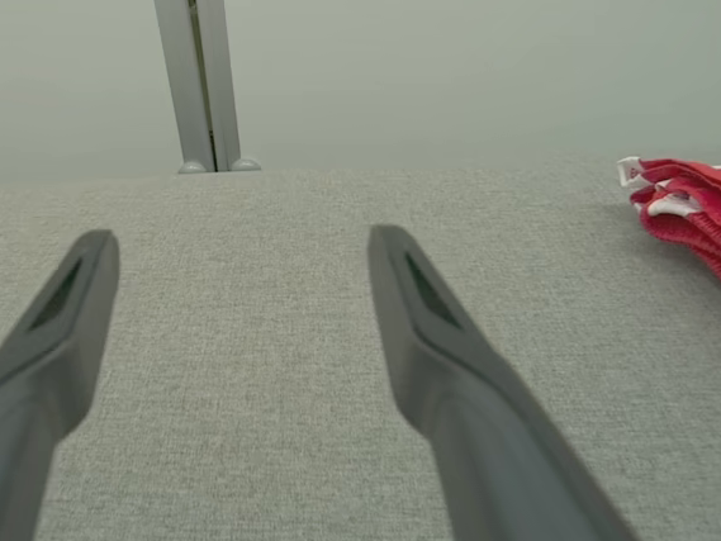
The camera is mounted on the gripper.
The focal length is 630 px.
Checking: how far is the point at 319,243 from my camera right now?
The point at 319,243 sits about 367 mm away.
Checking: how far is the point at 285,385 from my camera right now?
The point at 285,385 sits about 275 mm away.
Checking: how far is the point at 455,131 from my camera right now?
The point at 455,131 sits about 761 mm away.
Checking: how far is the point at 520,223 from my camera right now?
The point at 520,223 sits about 386 mm away.
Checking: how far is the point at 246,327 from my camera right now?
The point at 246,327 sits about 303 mm away.
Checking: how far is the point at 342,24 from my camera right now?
The point at 342,24 sits about 679 mm away.
